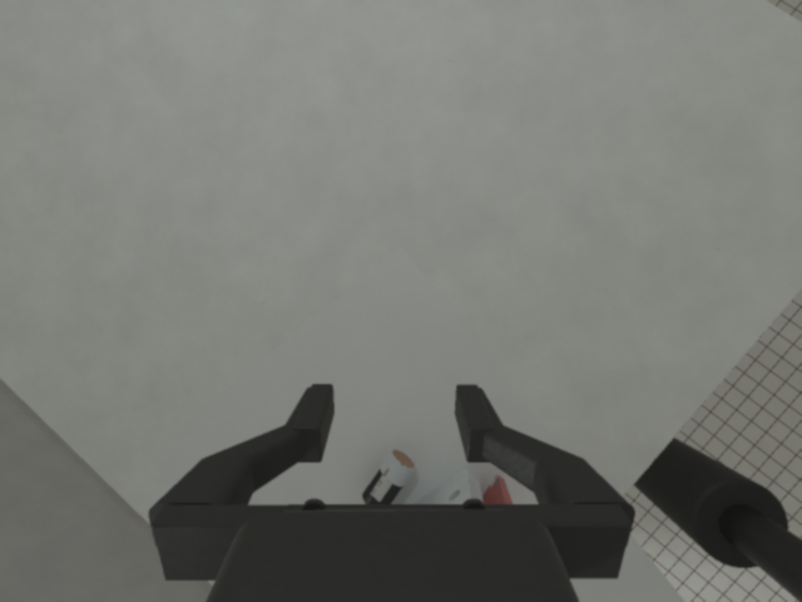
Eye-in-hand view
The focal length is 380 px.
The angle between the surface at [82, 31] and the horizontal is 0 degrees.
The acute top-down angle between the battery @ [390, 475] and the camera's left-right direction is 56 degrees.
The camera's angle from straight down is 7 degrees.
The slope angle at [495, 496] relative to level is 90 degrees.
